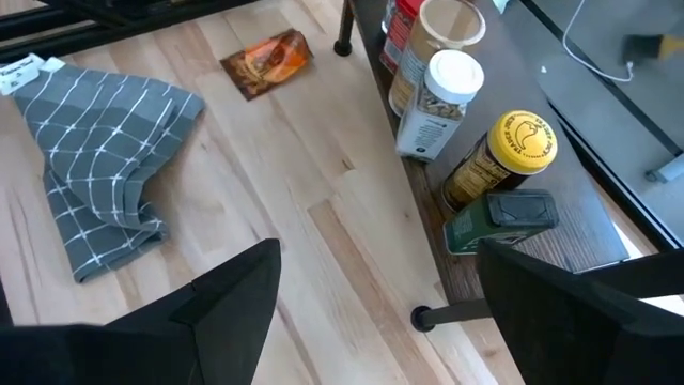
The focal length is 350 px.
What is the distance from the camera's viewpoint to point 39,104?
408mm

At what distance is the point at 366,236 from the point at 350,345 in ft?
0.419

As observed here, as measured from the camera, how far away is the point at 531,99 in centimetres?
40.9

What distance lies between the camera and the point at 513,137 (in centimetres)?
24.8

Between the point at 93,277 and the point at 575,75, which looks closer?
the point at 93,277

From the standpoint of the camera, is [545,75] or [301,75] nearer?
[301,75]

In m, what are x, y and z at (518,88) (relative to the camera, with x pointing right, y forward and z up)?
(0.205, 0.413, 0.128)

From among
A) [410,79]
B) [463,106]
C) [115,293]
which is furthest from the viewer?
[115,293]

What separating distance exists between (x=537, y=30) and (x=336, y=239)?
2030mm

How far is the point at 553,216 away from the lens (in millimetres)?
259

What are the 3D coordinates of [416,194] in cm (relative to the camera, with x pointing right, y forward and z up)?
(6.7, 34.4, 0.0)

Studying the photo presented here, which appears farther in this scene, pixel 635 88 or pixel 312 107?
pixel 635 88

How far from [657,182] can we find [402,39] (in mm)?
1809

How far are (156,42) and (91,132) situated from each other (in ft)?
0.644

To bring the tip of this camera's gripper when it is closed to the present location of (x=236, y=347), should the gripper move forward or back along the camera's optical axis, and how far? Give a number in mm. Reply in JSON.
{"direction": "back", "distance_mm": 34}

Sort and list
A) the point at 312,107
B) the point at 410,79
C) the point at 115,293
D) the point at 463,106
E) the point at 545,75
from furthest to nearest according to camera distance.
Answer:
the point at 545,75
the point at 312,107
the point at 115,293
the point at 410,79
the point at 463,106

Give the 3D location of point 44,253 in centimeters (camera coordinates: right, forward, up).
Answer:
(-33.3, 37.5, -6.5)

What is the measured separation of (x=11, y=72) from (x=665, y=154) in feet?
7.546

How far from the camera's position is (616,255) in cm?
33.5

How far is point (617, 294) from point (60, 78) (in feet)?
1.902

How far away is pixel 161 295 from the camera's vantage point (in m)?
0.375

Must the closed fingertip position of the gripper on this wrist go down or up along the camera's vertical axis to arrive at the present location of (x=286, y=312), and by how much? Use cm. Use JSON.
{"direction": "down", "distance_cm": 11.4}

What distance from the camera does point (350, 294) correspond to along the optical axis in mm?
404

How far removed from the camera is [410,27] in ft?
1.102

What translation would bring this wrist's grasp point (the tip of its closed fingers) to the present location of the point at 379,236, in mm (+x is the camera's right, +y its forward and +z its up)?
(29, 328, -35)

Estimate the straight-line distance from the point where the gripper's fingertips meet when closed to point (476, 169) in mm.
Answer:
200

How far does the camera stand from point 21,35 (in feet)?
1.541
